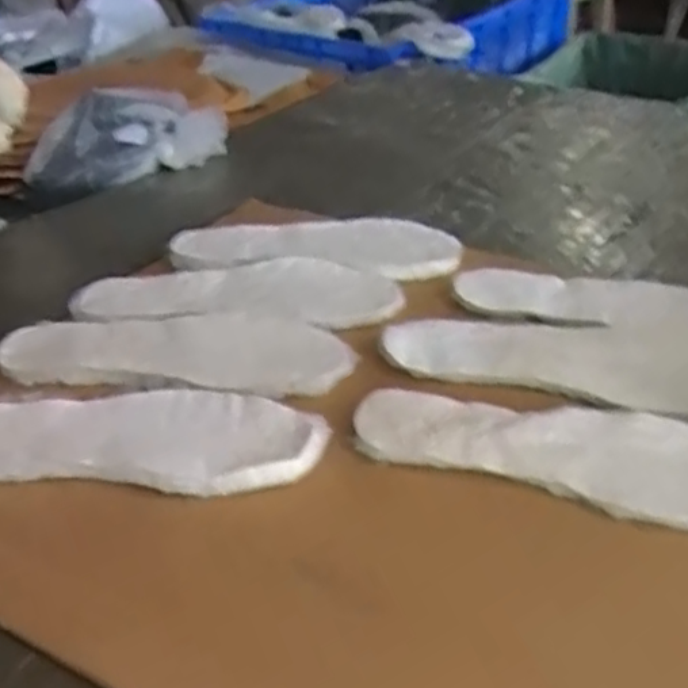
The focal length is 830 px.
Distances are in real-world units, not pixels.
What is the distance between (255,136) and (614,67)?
923 mm

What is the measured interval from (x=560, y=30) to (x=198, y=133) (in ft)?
3.175

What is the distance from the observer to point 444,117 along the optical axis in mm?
1111

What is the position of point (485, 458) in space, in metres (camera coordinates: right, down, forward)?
(0.094, 0.076, 0.557)

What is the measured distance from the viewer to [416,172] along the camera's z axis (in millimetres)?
1029

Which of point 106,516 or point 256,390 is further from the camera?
point 256,390

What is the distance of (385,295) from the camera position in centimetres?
72.8

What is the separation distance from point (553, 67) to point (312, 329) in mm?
1162

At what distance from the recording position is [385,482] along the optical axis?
1.816 ft

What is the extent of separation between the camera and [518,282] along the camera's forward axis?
0.732 metres

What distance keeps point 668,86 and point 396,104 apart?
27.34 inches

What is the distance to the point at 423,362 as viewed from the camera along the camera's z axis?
649mm

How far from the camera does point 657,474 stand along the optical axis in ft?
1.765

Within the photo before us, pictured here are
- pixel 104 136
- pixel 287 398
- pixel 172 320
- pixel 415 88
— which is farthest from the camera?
pixel 415 88

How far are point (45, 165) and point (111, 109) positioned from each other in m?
0.108

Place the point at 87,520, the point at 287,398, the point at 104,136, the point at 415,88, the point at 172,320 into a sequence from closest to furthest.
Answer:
the point at 87,520 → the point at 287,398 → the point at 172,320 → the point at 104,136 → the point at 415,88

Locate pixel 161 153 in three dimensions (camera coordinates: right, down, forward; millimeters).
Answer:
(-219, -229, 996)

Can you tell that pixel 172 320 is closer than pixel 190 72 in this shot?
Yes

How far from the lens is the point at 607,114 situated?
1.096 meters

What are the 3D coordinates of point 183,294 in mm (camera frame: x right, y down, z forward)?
(-143, -44, 738)

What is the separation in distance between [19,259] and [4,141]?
153 millimetres

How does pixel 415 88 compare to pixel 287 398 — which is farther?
pixel 415 88

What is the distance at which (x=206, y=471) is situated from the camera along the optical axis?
1.814ft
